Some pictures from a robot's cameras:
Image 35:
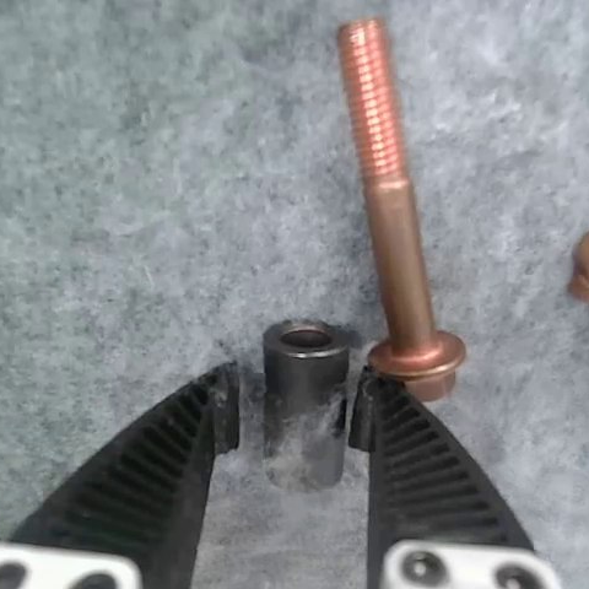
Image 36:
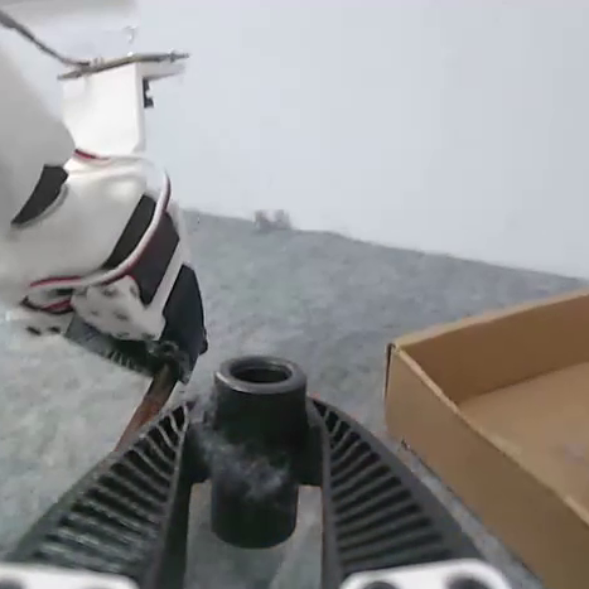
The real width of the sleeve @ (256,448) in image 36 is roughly 21 millimeters.
